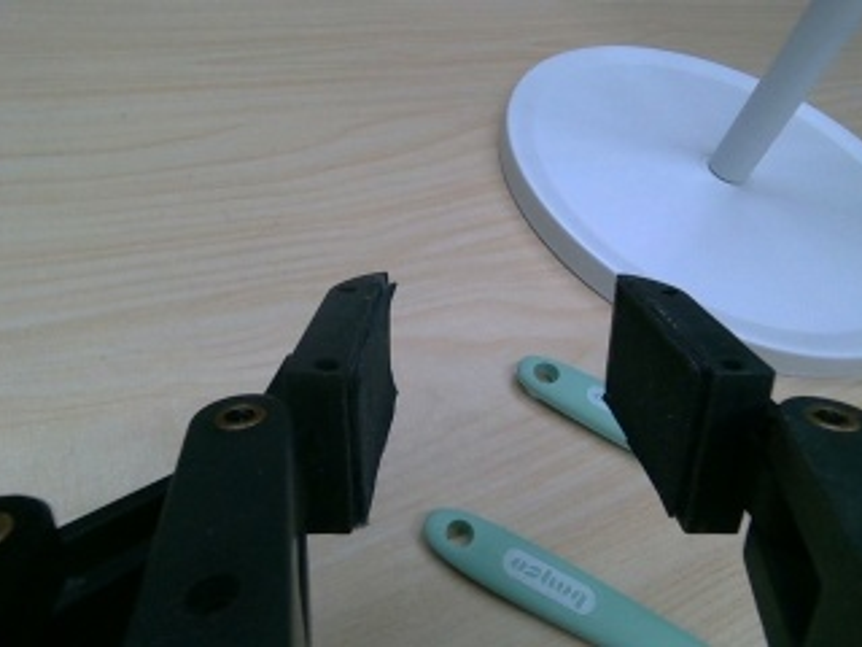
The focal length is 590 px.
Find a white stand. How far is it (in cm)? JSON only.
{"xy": [801, 249], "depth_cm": 24.4}
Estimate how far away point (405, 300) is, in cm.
19.9
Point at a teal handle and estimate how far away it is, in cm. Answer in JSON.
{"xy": [553, 381], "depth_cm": 18.5}
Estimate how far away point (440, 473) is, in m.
0.164
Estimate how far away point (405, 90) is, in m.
0.275
